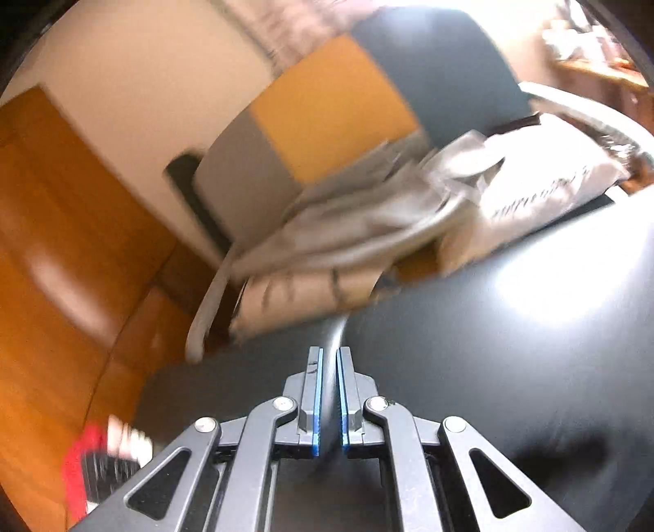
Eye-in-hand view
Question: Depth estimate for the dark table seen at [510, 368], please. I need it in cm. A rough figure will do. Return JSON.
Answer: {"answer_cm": 14}

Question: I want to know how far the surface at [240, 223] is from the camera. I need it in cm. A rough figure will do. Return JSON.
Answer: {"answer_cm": 84}

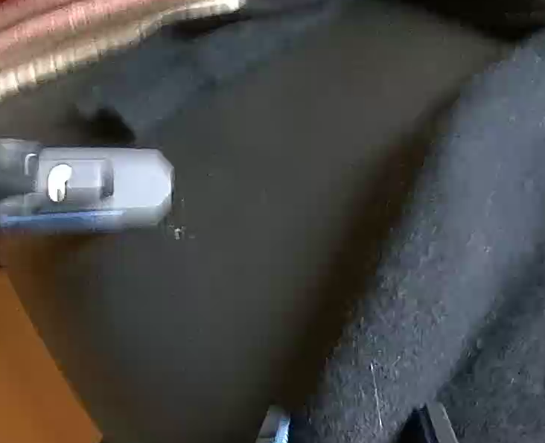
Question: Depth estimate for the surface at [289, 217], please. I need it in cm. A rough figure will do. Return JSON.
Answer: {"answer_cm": 20}

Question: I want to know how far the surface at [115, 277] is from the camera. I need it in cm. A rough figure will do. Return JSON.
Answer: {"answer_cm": 20}

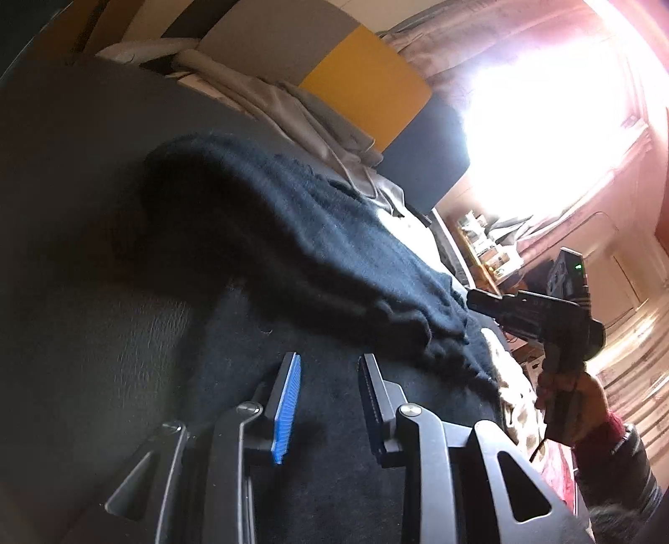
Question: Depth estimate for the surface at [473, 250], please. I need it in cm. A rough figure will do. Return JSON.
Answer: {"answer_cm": 128}

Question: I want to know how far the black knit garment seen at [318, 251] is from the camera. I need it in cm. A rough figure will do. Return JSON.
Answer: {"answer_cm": 15}

